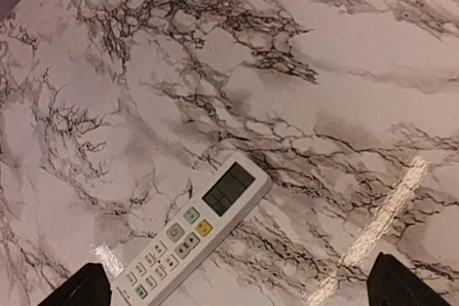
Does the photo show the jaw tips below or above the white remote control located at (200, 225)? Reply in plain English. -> In the photo, the jaw tips are below the white remote control located at (200, 225).
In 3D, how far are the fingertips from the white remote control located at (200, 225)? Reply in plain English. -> Around 15.4 centimetres to the white remote control located at (200, 225).
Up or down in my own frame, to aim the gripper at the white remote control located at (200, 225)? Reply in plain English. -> To aim directly at the white remote control located at (200, 225), the end effector must shift, in its own frame, down.
